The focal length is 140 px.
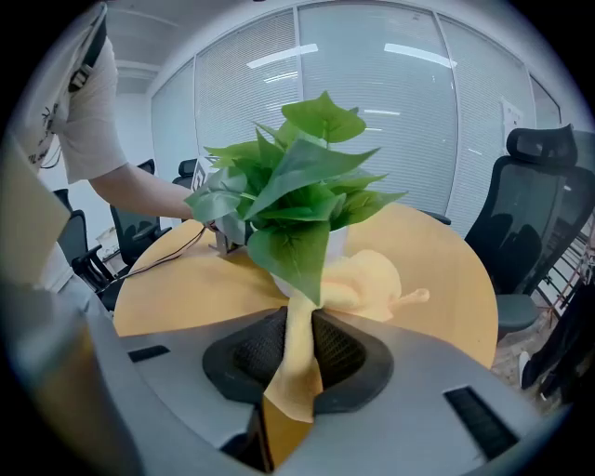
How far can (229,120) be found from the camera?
0.898 meters

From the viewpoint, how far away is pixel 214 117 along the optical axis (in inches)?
35.76

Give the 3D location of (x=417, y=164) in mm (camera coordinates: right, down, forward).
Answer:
(793, -493, 715)

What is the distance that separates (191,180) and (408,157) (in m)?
1.660

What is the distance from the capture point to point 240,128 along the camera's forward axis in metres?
0.916

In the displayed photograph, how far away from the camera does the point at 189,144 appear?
1083mm

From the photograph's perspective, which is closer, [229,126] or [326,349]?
[326,349]

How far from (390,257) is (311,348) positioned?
0.762 feet

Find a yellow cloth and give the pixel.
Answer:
(363, 278)

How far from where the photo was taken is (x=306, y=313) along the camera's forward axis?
96 millimetres

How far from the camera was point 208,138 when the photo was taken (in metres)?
1.012

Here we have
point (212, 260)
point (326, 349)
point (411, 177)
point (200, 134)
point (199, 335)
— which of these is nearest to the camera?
point (199, 335)

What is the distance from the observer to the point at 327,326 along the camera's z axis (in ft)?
0.261

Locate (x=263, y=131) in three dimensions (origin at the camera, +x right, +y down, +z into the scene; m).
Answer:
(-0.270, -0.793, 0.891)

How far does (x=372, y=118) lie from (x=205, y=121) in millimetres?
1393

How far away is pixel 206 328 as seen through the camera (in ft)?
0.200

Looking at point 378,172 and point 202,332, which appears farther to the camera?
point 378,172

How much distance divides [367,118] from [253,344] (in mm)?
1128
